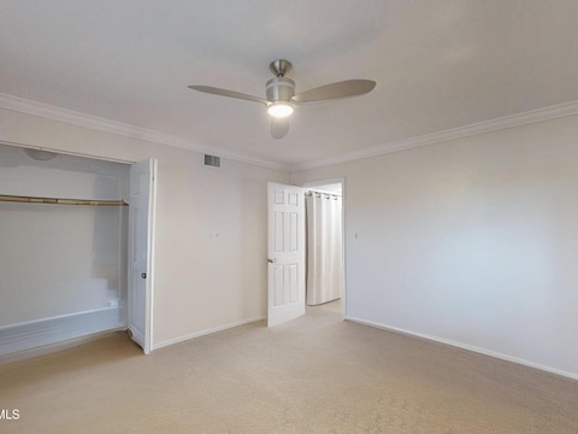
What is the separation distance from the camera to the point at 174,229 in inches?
138

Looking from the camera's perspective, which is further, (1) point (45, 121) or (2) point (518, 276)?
(2) point (518, 276)

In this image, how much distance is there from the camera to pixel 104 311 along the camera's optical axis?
4.26 m

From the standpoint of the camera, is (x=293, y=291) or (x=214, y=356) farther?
(x=293, y=291)

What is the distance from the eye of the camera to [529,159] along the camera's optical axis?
316 centimetres

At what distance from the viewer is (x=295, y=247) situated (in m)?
4.72

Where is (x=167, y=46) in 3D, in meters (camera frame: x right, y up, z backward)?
(-0.78, 1.09, -1.79)

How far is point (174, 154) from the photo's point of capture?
140 inches

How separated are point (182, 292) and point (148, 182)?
4.73 ft

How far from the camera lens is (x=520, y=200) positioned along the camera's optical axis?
10.5ft

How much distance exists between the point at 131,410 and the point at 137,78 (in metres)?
2.55

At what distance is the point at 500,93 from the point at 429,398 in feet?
8.69

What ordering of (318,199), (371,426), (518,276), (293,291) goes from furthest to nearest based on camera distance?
(318,199), (293,291), (518,276), (371,426)

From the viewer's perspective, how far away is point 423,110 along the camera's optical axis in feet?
9.71

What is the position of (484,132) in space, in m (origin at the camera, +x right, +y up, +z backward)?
(2.16, 0.94, -3.40)

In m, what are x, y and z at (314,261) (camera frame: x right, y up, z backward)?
(0.46, -0.83, -5.51)

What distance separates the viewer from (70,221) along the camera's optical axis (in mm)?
4054

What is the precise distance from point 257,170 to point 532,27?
340 centimetres

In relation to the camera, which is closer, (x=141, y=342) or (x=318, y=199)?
(x=141, y=342)

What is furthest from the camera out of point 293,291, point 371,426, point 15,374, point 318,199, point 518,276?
point 318,199

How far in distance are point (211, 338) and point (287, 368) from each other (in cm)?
123

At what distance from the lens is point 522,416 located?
90.1 inches

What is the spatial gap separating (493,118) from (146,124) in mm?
3757
